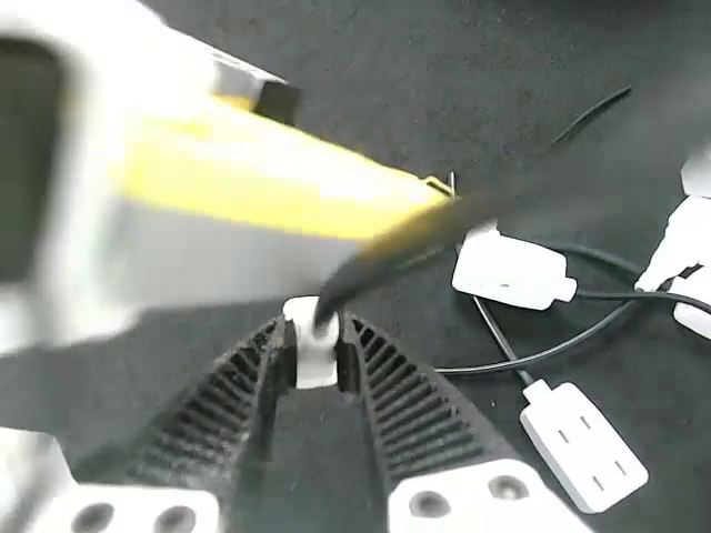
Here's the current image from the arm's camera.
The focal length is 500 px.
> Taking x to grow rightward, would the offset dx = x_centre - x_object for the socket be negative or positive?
Negative
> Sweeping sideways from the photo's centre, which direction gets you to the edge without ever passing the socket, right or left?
Left
